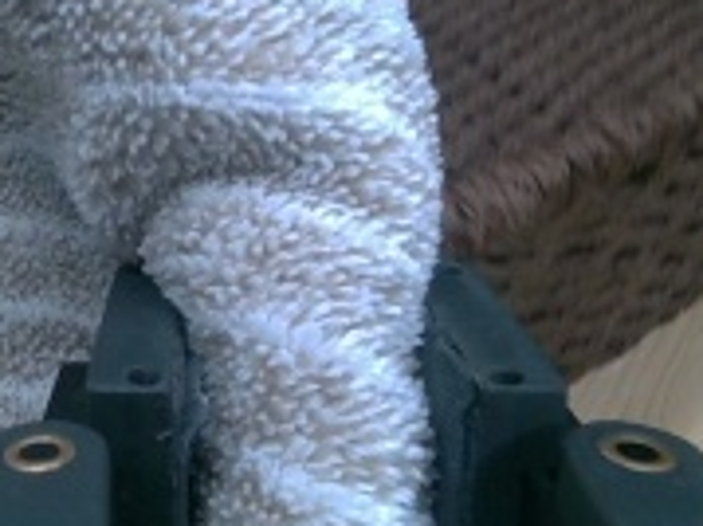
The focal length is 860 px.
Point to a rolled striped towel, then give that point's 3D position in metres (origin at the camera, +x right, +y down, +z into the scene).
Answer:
(194, 194), at (-0.018, -0.008, 0.095)

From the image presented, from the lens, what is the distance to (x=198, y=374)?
0.090 m

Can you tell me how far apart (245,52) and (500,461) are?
50 mm

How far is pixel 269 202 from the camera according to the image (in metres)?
0.093

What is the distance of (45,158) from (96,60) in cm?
3.1

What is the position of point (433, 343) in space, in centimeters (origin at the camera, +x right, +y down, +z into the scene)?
(0.8, 0.8, 9.2)

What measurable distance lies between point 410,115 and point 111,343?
4.3cm

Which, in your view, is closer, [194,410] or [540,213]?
[194,410]

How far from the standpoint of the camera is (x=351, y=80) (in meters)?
0.097

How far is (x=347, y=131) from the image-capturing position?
0.310 feet

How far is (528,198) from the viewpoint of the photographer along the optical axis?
16.3cm

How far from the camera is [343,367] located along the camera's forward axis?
0.088 m

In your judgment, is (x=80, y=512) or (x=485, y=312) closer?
(x=80, y=512)

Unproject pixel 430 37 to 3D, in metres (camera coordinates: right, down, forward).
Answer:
(0.030, -0.092, 0.360)

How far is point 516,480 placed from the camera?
0.276ft

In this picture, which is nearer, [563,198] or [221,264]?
[221,264]

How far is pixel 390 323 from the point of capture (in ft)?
0.302

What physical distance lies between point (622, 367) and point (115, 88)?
209mm
